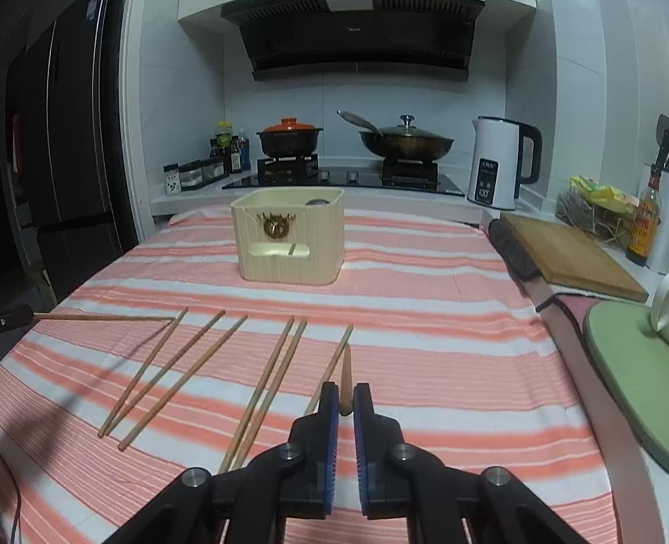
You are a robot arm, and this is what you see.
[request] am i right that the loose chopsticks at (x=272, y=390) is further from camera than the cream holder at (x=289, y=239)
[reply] no
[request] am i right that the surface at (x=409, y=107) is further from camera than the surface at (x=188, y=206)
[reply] yes
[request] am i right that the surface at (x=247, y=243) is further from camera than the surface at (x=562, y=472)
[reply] yes
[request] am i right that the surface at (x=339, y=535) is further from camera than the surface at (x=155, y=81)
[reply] no
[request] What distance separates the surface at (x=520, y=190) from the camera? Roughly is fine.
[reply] about 0.88 metres
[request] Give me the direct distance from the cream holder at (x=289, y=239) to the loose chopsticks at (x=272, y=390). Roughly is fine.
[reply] about 0.23 metres
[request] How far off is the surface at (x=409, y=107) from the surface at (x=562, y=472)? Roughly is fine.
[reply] about 1.31 metres
